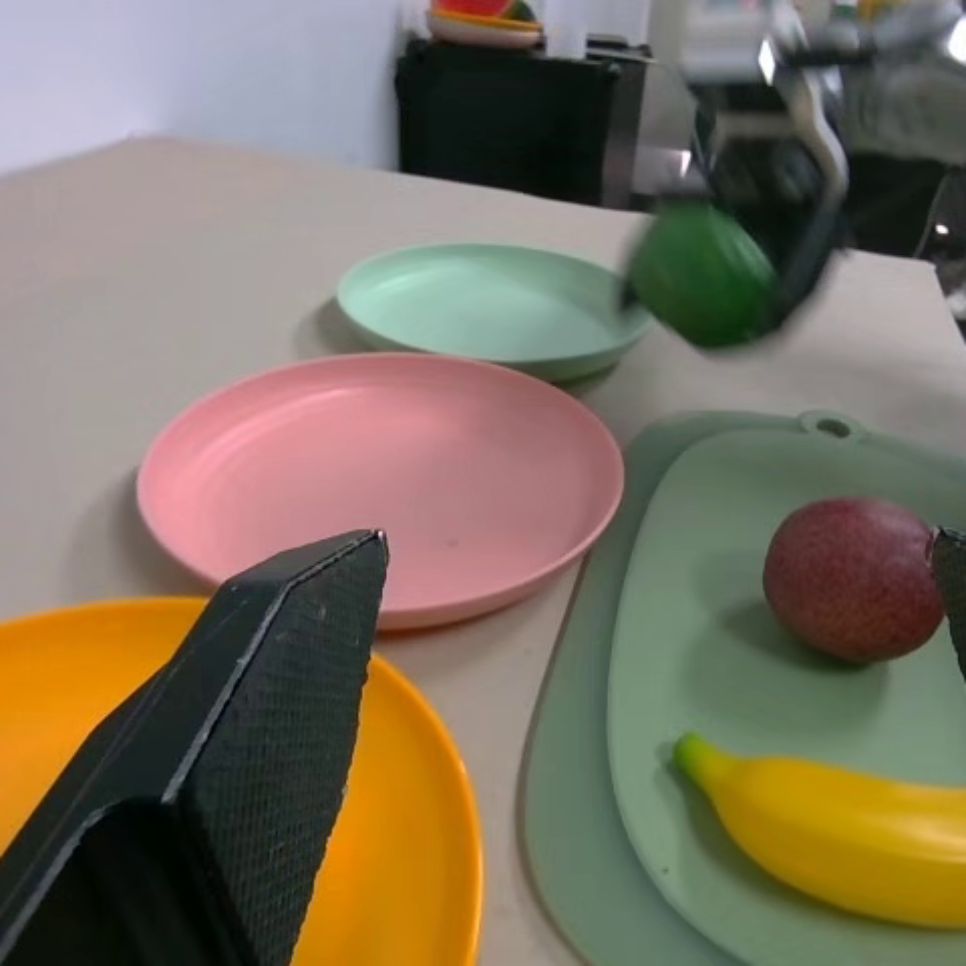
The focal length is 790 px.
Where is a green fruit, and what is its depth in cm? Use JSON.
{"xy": [701, 272], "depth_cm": 31.1}
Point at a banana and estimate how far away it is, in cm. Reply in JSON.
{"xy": [930, 856], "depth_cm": 19.2}
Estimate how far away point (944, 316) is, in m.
0.68
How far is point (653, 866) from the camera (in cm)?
20.8
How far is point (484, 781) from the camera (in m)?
0.23
